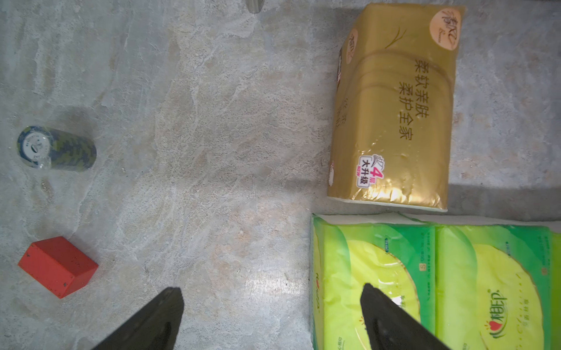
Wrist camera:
Query: How do I reposition the tool tip sideways and up or down so it's aimed at the gold-brown tissue pack located at (396, 72)?
Result: Jog 3.9in right and 3.6in up.
Query: fingertips to the small camouflage-patterned roll located at (49, 148), full move in tool frame pls
Result: To get to the small camouflage-patterned roll located at (49, 148): 8.4in left, 1.2in up and 4.6in forward.
Query: Estimate how far the red block located at (55, 263) sits to the left or right of the gripper tips.
Result: Estimate: 8.9in left.
Query: The gold-brown tissue pack located at (396, 72) — how far ahead of the fingertips along the approach axis?
Result: Approx. 4.5in.
Query: From the camera, how far is the red block located at (55, 263)?
Result: The depth is 8.0in.
